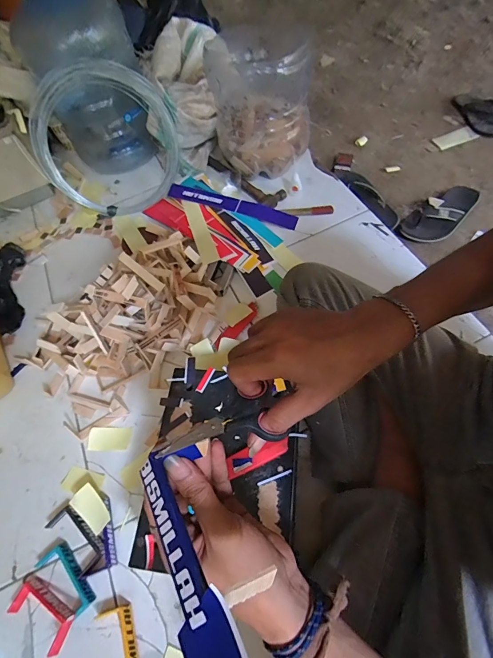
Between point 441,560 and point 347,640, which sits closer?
point 347,640

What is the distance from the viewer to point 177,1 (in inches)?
40.57

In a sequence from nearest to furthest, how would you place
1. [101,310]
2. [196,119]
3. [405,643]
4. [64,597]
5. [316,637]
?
[316,637]
[405,643]
[64,597]
[101,310]
[196,119]

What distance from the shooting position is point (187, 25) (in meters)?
1.038

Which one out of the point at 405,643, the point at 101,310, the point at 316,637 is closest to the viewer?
the point at 316,637

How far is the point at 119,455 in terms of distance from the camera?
0.659 m

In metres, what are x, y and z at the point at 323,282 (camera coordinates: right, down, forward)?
(0.130, -0.079, 0.603)

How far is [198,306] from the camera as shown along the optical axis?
774mm

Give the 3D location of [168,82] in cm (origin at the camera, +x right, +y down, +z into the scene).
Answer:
(-18.8, -59.0, 85.4)

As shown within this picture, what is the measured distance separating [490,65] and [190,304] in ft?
4.864

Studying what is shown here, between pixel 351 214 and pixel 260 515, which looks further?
pixel 351 214

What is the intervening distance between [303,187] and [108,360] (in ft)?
2.072

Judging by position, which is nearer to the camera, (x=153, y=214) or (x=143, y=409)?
(x=143, y=409)

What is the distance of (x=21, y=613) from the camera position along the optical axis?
563 mm

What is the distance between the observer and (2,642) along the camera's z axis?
549 millimetres

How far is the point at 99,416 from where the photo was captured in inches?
27.32

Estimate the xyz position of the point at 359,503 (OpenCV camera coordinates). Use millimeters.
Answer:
(154, 237, 484)

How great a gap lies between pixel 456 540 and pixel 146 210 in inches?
36.88

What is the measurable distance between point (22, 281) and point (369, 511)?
90.8 centimetres

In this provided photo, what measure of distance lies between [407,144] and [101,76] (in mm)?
957

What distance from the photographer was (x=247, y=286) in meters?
0.800

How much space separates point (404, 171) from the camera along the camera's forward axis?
109.7 centimetres

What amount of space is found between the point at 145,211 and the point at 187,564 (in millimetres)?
913
